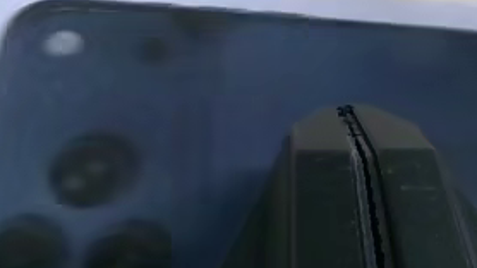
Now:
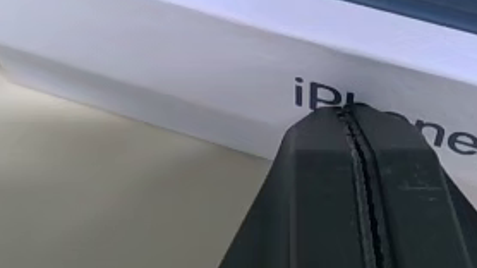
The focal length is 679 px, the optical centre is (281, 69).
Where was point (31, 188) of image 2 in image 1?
out of view
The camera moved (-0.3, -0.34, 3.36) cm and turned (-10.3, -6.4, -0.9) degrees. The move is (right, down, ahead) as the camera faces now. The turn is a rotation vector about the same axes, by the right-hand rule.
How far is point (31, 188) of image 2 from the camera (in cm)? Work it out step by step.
Match in image 1: out of view, so can't triangulate
Depth ≈ 12.5 cm
